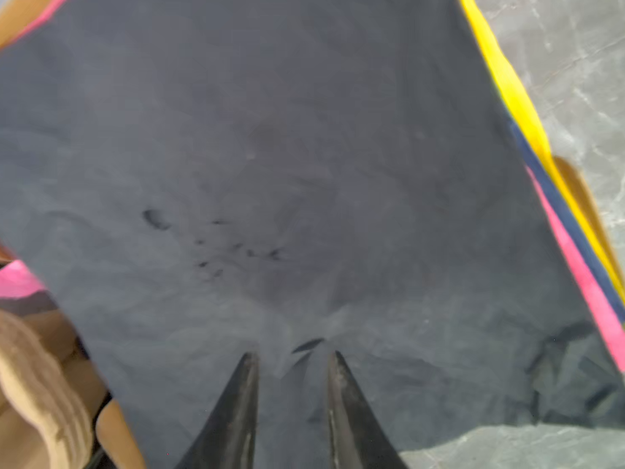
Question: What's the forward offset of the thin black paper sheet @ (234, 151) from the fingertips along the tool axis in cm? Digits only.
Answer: 5.7

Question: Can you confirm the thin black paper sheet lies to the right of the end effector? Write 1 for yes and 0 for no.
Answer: 0

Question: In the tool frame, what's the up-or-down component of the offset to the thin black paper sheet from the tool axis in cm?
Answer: up 5.4

